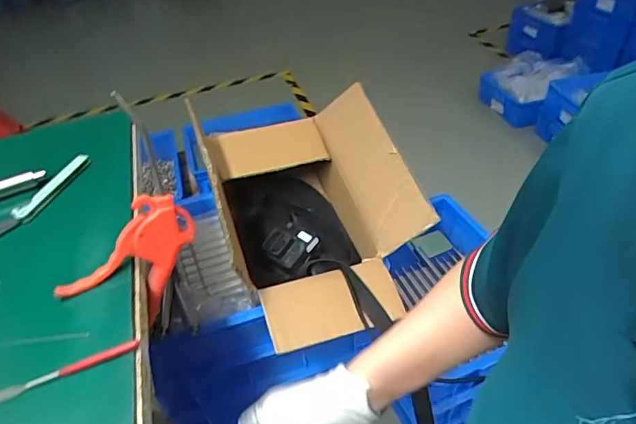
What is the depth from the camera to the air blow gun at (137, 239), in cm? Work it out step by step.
Edges: (164, 194), (73, 296)
Real size across the line of sight ≈ 12.1 cm
Size in pixels = sqrt((164 - 73)^2 + (296 - 194)^2) = 137 px
Focal length ≈ 460 px
Distance = focal length * real size / size in pixels = 460 * 12.1 / 137 = 40.6 cm
